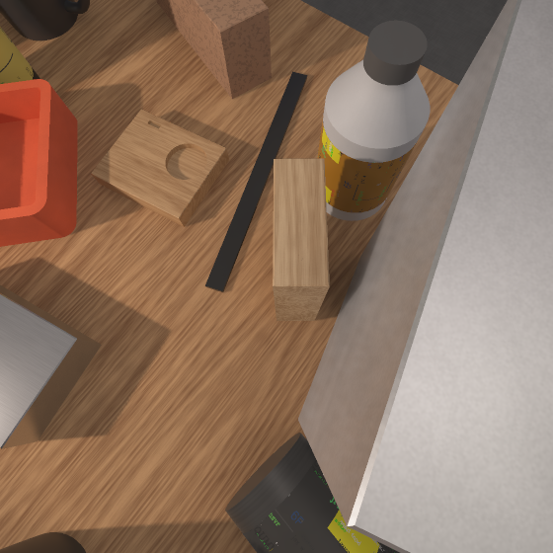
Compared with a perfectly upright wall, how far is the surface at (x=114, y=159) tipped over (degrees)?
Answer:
90
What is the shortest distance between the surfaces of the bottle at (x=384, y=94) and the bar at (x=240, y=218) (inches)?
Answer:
1.6
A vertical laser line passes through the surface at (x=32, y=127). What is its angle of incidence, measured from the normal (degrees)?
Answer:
0
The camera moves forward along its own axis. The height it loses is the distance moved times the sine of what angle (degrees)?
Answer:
73
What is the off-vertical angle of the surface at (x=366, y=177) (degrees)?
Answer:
0
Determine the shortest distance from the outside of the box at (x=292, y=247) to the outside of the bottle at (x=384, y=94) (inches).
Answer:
0.8
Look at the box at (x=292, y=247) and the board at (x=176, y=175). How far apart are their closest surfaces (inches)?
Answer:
2.8
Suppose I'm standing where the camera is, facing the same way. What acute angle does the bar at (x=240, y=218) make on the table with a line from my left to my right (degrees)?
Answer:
71
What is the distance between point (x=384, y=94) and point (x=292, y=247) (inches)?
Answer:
3.9
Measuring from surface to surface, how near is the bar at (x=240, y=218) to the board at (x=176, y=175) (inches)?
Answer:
1.0
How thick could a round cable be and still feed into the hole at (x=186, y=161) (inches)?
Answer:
1.4
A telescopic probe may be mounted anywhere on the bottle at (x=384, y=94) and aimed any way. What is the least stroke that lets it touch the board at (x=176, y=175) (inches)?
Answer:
3.1
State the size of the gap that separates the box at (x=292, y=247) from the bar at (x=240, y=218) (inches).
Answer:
0.9
